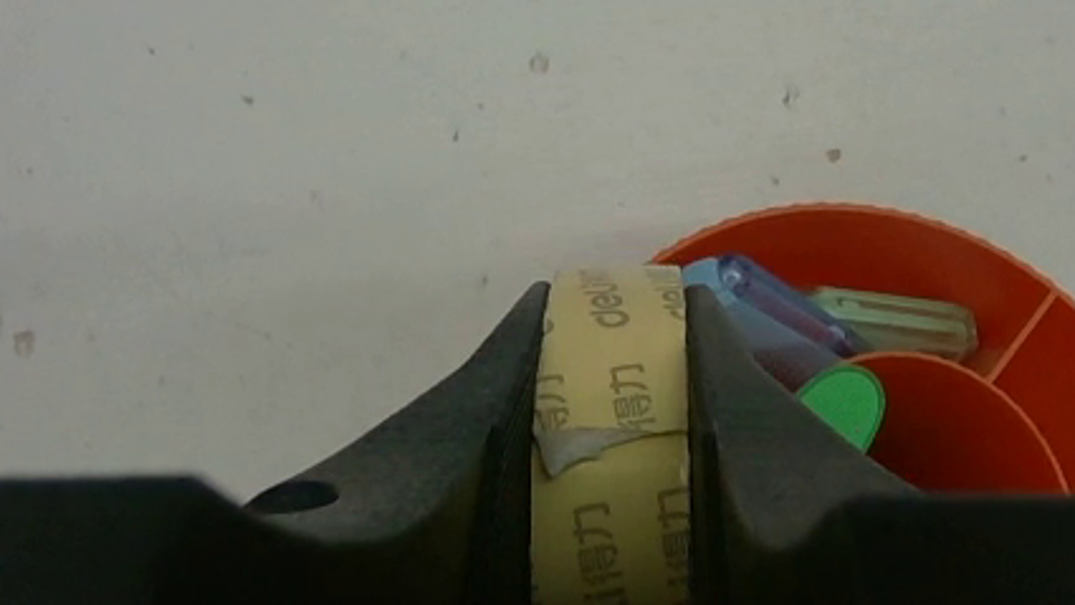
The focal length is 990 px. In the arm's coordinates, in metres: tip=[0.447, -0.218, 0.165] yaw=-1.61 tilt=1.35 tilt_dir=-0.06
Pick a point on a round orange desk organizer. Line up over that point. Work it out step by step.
Round orange desk organizer: pixel (992, 441)
Where the gripper would land: (614, 360)
Error right in the picture ≈ 0.076 m
Error up in the picture ≈ 0.001 m
Picture right, in the arm's axes = (cos(yaw), sin(yaw)) = (cos(-1.61), sin(-1.61)) = (-0.039, -0.999)
Picture up, in the arm's axes = (-sin(yaw), cos(yaw)) = (0.999, -0.039)
Move = error right × picture right + error up × picture up = 0.076 × (-0.039, -0.999) + 0.001 × (0.999, -0.039) = (-0.002, -0.076) m
Goal = tip + move = (0.447, -0.218) + (-0.002, -0.076) = (0.445, -0.294) m
Length of the move = √((-0.002)² + (-0.076)²) = 0.076 m
Lined up already (within 0.02 m)? 0.076 ≥ 0.02, so no
